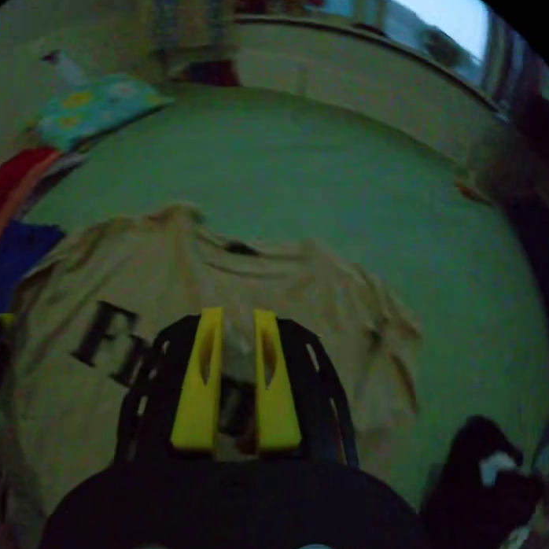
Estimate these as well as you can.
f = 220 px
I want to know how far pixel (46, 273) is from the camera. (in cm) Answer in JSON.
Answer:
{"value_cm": 34.0}
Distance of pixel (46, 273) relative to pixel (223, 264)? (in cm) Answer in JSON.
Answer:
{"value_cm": 43.6}
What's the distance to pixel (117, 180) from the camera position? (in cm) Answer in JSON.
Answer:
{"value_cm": 56.2}
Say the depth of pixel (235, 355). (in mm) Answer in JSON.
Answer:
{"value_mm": 322}
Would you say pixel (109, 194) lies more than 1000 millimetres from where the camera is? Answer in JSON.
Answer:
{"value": false}
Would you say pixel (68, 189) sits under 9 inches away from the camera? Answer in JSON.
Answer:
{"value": false}
